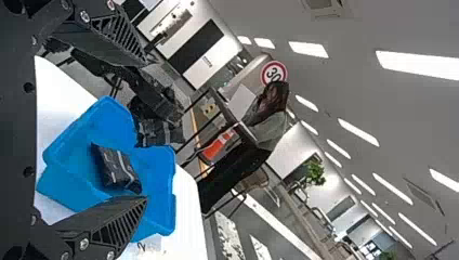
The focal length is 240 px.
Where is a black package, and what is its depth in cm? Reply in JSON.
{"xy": [118, 176], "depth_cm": 46.0}
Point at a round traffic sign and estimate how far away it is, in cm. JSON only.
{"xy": [274, 73], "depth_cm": 377.6}
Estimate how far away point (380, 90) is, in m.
3.381
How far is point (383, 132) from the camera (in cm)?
426.0
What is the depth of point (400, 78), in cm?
287.0
